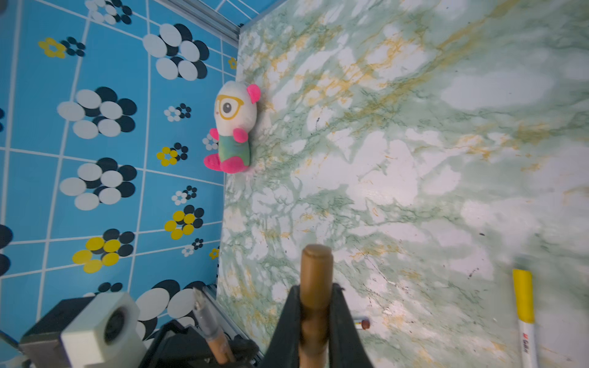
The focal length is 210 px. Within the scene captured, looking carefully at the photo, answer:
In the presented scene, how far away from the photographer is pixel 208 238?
62.9cm

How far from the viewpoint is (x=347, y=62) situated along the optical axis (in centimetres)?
32.4

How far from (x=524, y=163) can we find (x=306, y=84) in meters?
0.32

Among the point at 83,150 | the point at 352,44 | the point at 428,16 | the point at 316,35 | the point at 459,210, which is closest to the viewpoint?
the point at 459,210

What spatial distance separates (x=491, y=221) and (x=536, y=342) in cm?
10.0

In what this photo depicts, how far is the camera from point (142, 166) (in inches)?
19.43

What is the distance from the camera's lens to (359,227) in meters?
0.30

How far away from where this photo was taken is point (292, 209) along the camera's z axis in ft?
1.28

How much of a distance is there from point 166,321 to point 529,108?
2.721 feet

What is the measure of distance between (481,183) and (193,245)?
670 millimetres

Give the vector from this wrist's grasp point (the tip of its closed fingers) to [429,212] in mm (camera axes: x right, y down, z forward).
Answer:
(137, -14, 144)

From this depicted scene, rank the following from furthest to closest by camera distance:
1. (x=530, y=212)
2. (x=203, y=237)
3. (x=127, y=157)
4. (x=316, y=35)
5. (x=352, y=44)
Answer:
(x=203, y=237) → (x=127, y=157) → (x=316, y=35) → (x=352, y=44) → (x=530, y=212)

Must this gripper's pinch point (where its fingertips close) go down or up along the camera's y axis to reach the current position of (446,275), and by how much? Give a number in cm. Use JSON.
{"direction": "down", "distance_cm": 4.8}

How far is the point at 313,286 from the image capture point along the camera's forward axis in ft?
0.24

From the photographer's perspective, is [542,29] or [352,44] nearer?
[542,29]

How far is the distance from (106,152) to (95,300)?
17.33 inches

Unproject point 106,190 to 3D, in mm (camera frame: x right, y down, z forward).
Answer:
(-453, 24, 451)

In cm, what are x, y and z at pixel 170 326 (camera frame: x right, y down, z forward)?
(-14.6, 14.3, 21.1)

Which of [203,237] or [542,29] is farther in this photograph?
[203,237]

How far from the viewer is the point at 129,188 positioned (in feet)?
1.57

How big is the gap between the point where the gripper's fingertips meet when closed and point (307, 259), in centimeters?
3.1

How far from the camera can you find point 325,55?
356mm

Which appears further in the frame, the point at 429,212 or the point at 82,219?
the point at 82,219

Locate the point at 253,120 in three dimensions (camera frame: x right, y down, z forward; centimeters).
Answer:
(-12.8, -12.2, 45.7)

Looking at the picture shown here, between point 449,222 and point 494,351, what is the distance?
0.12 meters

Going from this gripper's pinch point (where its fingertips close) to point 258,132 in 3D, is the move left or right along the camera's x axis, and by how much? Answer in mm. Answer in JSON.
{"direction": "left", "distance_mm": 120}

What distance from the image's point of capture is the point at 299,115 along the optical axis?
389 millimetres
